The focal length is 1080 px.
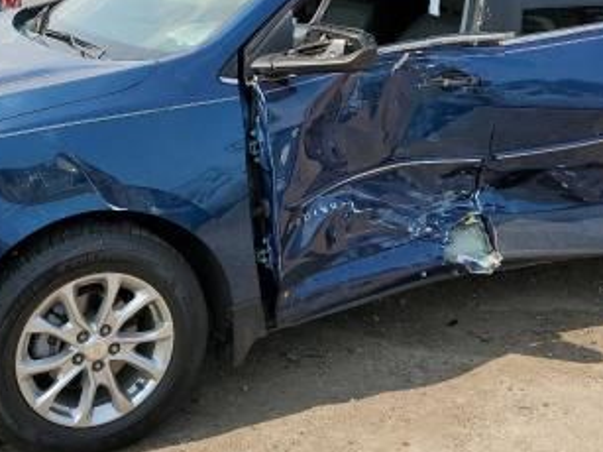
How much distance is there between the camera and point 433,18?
4100mm

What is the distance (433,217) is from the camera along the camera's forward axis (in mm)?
3997

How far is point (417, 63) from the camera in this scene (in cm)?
386

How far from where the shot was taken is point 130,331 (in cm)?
341

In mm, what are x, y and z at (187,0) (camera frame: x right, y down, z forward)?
(-419, -827, 3931)

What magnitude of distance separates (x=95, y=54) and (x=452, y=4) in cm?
138

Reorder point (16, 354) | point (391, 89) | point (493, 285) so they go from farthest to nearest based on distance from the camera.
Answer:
point (493, 285)
point (391, 89)
point (16, 354)

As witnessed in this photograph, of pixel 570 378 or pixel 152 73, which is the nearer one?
pixel 152 73

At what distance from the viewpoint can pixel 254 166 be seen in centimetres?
349

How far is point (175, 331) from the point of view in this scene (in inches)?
135

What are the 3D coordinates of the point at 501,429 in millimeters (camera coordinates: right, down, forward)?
(680, 691, 3716)

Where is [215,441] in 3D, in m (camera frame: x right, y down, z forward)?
(-0.29, 0.71, 3.58)

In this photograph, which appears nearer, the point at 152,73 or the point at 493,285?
the point at 152,73

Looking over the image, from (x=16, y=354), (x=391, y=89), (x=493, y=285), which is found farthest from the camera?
(x=493, y=285)

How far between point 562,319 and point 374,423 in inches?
52.6

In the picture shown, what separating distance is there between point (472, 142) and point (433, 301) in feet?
3.22

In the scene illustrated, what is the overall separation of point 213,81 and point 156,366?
928 mm

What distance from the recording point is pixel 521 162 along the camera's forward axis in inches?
164

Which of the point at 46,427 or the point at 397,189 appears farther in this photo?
the point at 397,189

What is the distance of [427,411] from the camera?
3.81 meters

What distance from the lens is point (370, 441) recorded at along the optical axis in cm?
359

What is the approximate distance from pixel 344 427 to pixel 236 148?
102 centimetres

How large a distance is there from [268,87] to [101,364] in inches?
40.9
